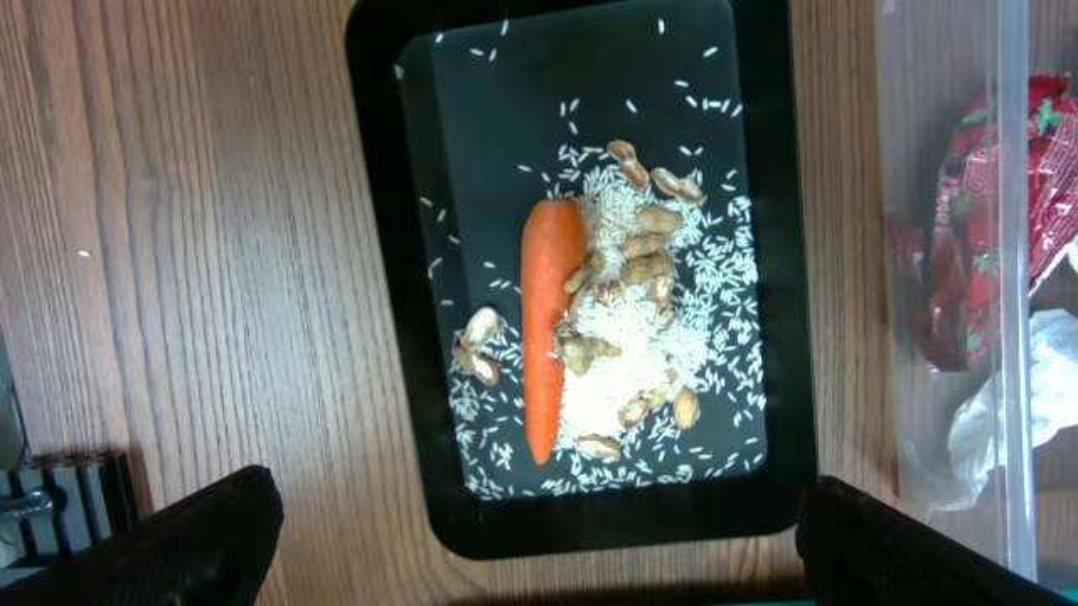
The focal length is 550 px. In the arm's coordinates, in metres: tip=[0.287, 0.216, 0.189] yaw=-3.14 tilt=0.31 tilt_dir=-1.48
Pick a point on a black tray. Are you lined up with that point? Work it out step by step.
Black tray: at (738, 505)
Where the gripper would land: (549, 325)
Error right in the picture: about 0.103 m
Error up in the picture: about -0.099 m
Picture right, in the arm's axes = (cos(yaw), sin(yaw)) = (cos(-3.14), sin(-3.14)) = (-1.000, -0.002)
Picture up, in the arm's axes = (-sin(yaw), cos(yaw)) = (0.002, -1.000)
Move = error right * picture right + error up * picture up = 0.103 * (-1.000, -0.002) + (-0.099) * (0.002, -1.000) = (-0.103, 0.099) m
Target = tip + move = (0.287, 0.216) + (-0.103, 0.099) = (0.184, 0.315) m
Length of the move = sqrt((-0.103)^2 + 0.099^2) = 0.143 m
Lined up (within 0.02 m)? 0.143 >= 0.02, so no
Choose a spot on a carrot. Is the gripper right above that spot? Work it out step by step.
Carrot: at (556, 233)
Where the gripper would land: (549, 325)
Error right in the picture: about 0.003 m
Error up in the picture: about 0.043 m
Picture right, in the arm's axes = (cos(yaw), sin(yaw)) = (cos(-3.14), sin(-3.14)) = (-1.000, -0.002)
Picture up, in the arm's axes = (-sin(yaw), cos(yaw)) = (0.002, -1.000)
Move = error right * picture right + error up * picture up = 0.003 * (-1.000, -0.002) + 0.043 * (0.002, -1.000) = (-0.003, -0.043) m
Target = tip + move = (0.287, 0.216) + (-0.003, -0.043) = (0.284, 0.173) m
Length of the move = sqrt((-0.003)^2 + (-0.043)^2) = 0.043 m
Lined up (within 0.02 m)? 0.043 >= 0.02, so no
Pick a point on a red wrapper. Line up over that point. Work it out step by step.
Red wrapper: at (945, 253)
Where the gripper would land: (549, 325)
Error right in the picture: about 0.177 m
Error up in the picture: about 0.037 m
Picture right, in the arm's axes = (cos(yaw), sin(yaw)) = (cos(-3.14), sin(-3.14)) = (-1.000, -0.002)
Picture up, in the arm's axes = (-sin(yaw), cos(yaw)) = (0.002, -1.000)
Move = error right * picture right + error up * picture up = 0.177 * (-1.000, -0.002) + 0.037 * (0.002, -1.000) = (-0.177, -0.037) m
Target = tip + move = (0.287, 0.216) + (-0.177, -0.037) = (0.110, 0.179) m
Length of the move = sqrt((-0.177)^2 + (-0.037)^2) = 0.181 m
Lined up before moving (within 0.02 m)? 0.181 >= 0.02, so no
